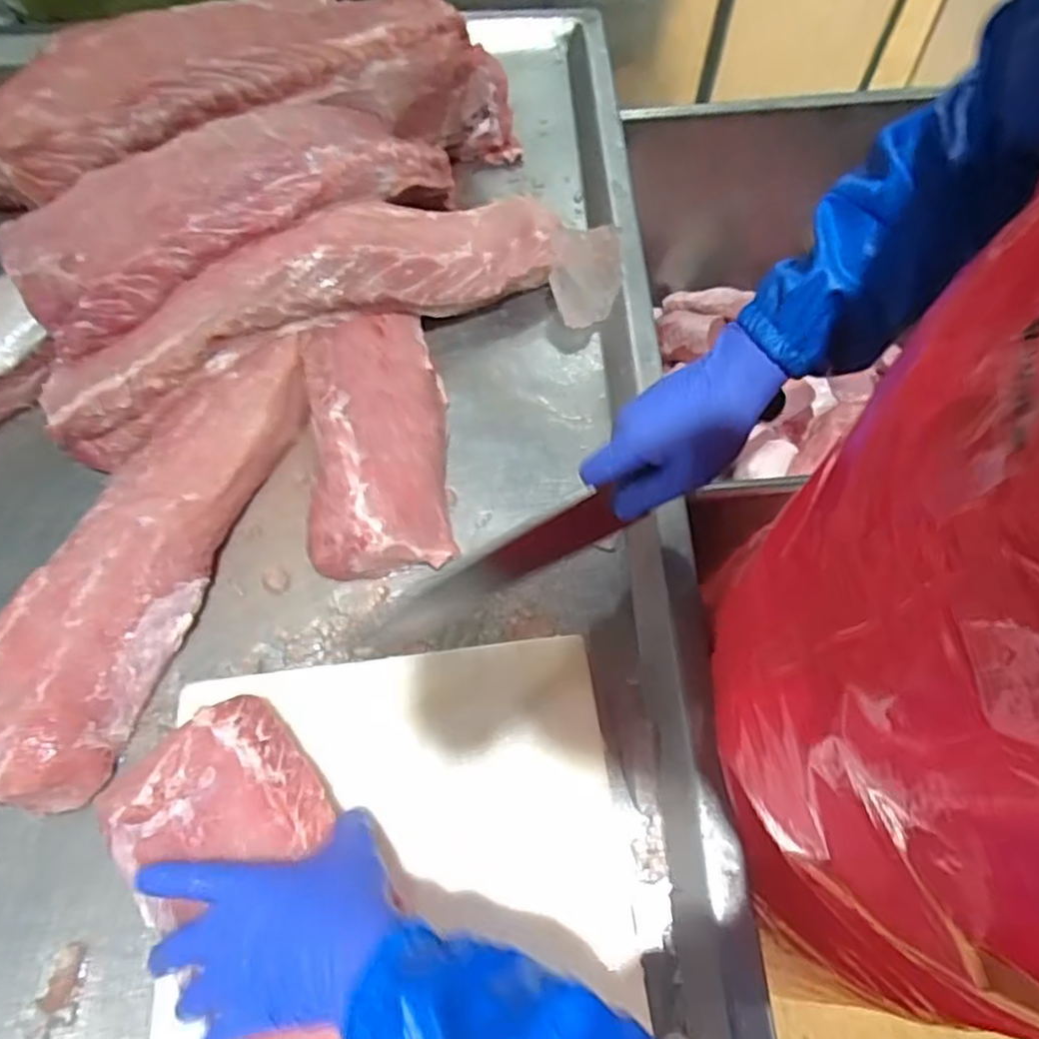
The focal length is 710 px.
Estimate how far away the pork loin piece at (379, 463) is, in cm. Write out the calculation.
Edges: (362, 314), (382, 576)
Actual span ~ 22.7 cm
Span in pixels = sqrt((382 - 362)**2 + (576 - 314)**2) = 263 px
Distance from the camera = focal length * actual span / span in pixels = 710 * 22.7 / 263 = 61.3 cm
